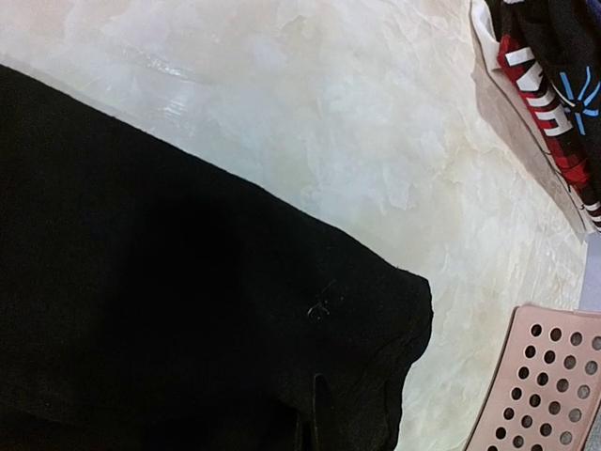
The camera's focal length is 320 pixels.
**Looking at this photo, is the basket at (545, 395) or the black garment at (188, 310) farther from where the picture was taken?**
basket

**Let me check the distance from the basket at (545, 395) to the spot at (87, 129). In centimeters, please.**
26.6

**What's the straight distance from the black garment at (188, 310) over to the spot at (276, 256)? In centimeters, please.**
3.6

